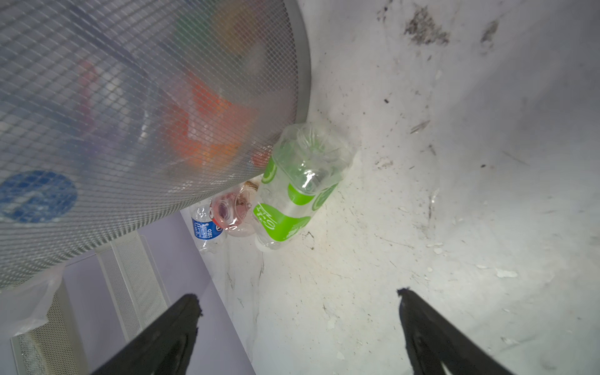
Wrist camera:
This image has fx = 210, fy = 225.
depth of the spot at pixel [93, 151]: 0.103 metres.
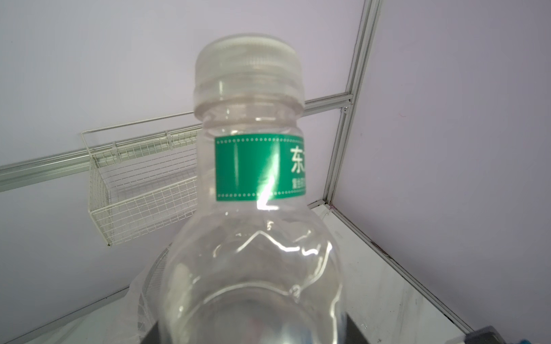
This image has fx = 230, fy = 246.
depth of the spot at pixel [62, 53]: 0.330 metres.
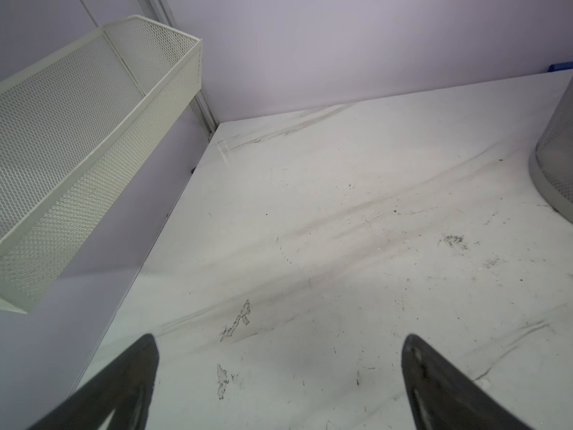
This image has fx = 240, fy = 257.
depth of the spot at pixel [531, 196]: 0.277 metres.
